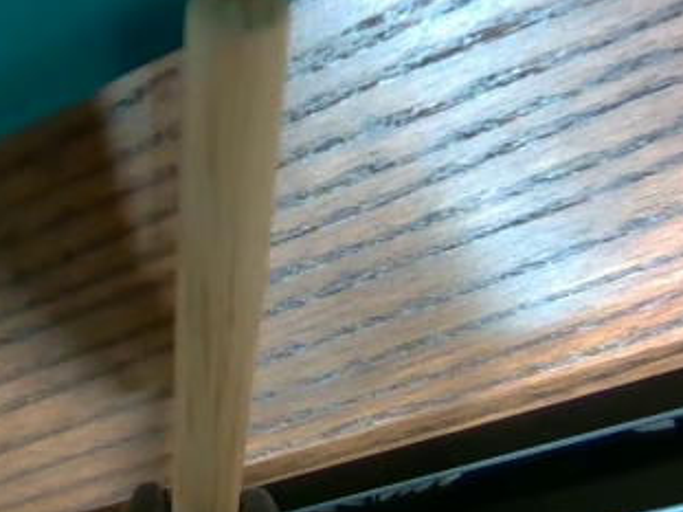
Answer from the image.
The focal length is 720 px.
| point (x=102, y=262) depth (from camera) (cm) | 6.9 |
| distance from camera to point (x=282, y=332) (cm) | 8.8 |
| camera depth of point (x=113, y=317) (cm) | 7.8 |
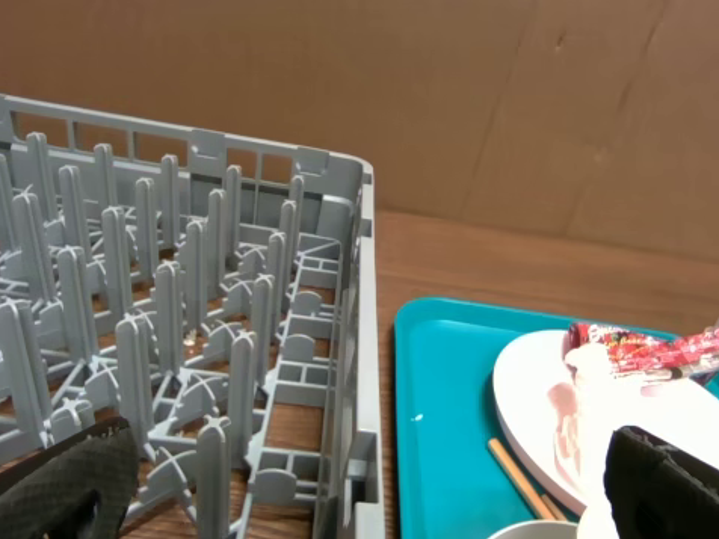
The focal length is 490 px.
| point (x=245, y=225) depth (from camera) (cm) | 46.4 |
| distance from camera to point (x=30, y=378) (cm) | 23.7 |
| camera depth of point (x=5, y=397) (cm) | 27.2 |
